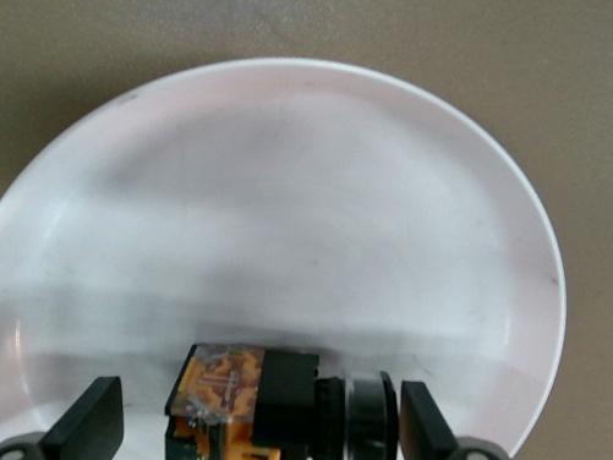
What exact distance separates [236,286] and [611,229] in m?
0.133

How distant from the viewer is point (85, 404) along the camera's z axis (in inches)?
5.12

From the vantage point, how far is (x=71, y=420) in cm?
12.2

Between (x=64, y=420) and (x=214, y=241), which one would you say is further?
(x=214, y=241)

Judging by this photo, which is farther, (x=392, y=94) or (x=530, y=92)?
(x=530, y=92)

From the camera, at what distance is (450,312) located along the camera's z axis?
168mm

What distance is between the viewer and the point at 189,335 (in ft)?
0.523

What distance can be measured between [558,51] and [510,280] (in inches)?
2.92

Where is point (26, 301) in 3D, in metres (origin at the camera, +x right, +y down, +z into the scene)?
(-0.085, 0.022, 0.141)

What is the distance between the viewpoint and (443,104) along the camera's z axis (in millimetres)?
125

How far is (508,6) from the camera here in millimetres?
139

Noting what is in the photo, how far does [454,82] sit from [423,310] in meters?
0.077

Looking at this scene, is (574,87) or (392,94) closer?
(392,94)

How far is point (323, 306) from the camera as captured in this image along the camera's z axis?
0.533 feet

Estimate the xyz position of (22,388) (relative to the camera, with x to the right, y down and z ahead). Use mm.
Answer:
(-89, 50, 147)

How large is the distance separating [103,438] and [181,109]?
0.316 ft

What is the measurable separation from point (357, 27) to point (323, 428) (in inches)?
4.60

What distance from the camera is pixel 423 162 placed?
146 mm

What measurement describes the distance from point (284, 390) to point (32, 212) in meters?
0.087

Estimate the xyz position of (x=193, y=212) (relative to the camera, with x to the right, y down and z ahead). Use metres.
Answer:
(-0.035, -0.005, 0.145)

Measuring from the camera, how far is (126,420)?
0.165m
